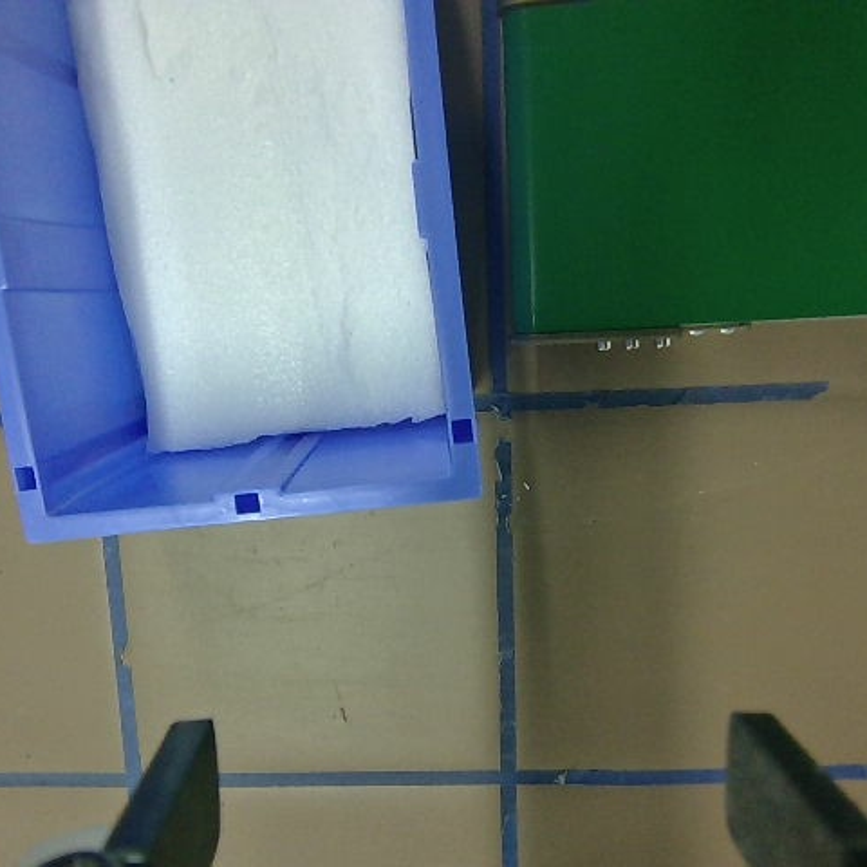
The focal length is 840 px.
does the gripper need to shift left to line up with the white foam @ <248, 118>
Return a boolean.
True

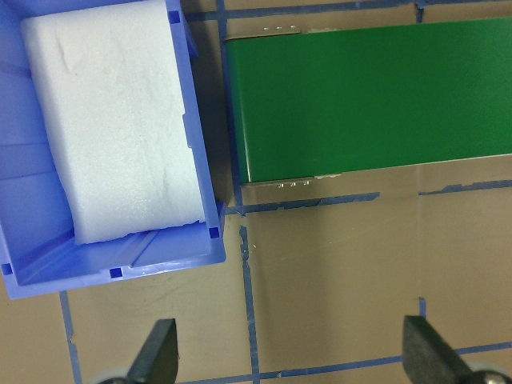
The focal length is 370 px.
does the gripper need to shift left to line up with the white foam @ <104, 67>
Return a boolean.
True

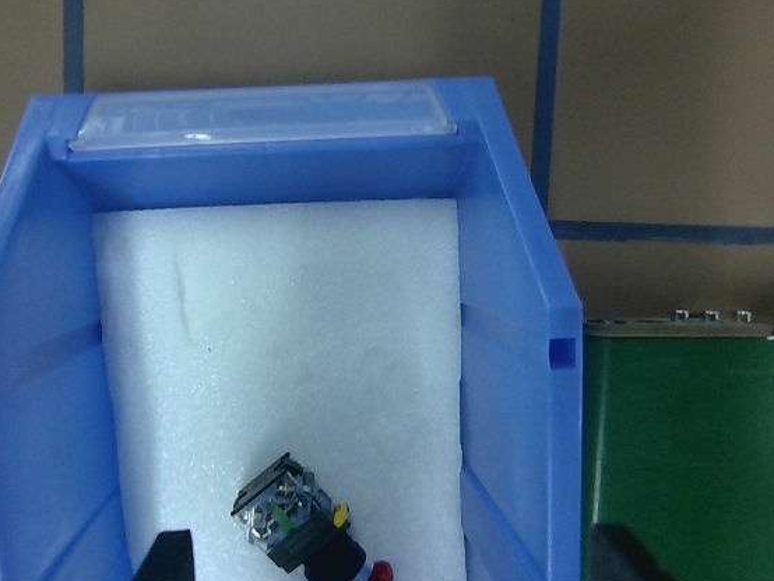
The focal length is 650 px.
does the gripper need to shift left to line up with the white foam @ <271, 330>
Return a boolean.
True

